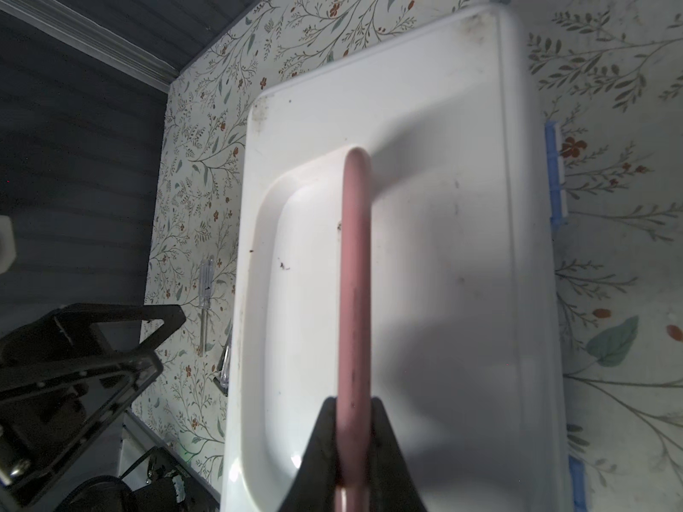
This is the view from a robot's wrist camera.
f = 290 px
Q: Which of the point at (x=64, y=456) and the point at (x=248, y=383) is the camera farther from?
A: the point at (x=64, y=456)
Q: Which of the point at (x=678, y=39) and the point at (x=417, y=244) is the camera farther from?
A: the point at (x=678, y=39)
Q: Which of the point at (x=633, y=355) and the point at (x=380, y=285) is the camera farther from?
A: the point at (x=633, y=355)
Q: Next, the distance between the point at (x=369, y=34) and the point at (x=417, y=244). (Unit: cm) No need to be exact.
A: 31 cm
